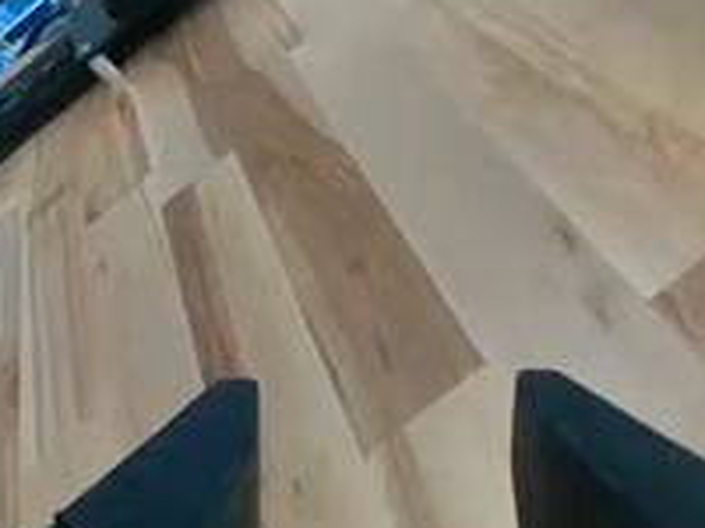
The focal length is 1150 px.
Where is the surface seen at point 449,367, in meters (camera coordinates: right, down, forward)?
(0.027, 0.030, 0.334)

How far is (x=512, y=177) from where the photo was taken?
37.9 cm

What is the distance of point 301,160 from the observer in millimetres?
476

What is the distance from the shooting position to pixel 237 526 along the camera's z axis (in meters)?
0.08

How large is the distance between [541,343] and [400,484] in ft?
0.18

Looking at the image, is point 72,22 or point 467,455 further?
point 72,22

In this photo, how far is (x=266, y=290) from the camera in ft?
1.39

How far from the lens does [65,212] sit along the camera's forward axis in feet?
1.97

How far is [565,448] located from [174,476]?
0.03 meters

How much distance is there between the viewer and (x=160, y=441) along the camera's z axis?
8.8cm

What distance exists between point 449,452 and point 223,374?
11.7 centimetres

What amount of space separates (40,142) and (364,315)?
40.0cm

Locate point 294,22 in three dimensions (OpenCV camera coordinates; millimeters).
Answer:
(-31, -124, 585)

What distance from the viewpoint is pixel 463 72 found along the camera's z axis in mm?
446

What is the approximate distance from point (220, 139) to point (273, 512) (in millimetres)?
246

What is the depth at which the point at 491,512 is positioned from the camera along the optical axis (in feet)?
0.95

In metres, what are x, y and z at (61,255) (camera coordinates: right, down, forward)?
(-0.146, -0.005, 0.565)

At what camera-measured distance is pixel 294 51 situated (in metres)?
0.56

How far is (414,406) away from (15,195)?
41.0cm
